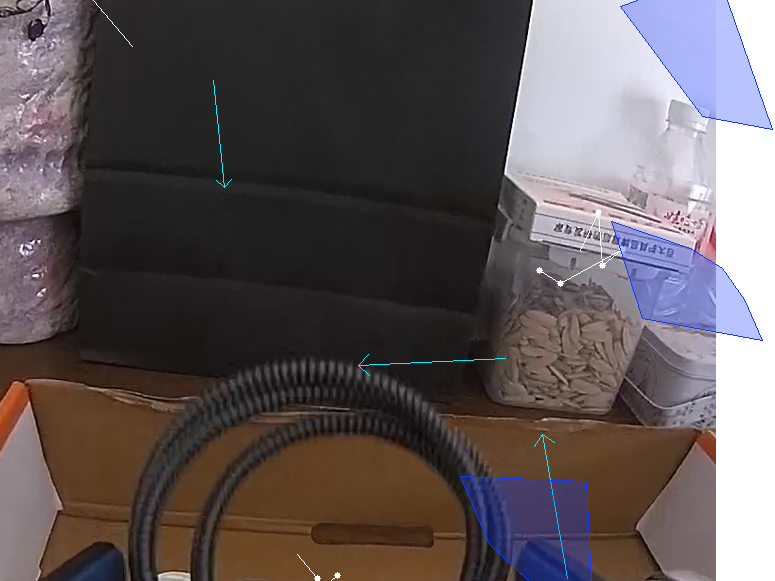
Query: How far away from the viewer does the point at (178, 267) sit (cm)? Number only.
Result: 43.1
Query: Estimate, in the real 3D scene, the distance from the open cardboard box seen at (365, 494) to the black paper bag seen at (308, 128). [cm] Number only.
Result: 21.5
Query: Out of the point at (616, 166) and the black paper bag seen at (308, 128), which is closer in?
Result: black paper bag seen at (308, 128)
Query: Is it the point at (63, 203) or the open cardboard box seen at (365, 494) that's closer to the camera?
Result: open cardboard box seen at (365, 494)
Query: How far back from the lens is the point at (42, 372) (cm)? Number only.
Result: 42.4
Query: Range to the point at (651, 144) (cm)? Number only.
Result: 52.3
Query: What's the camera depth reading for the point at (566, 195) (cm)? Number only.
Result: 42.1
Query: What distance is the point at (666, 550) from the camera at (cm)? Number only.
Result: 31.5
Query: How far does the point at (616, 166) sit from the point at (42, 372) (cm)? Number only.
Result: 45.4
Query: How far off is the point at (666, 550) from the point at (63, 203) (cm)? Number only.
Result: 40.8
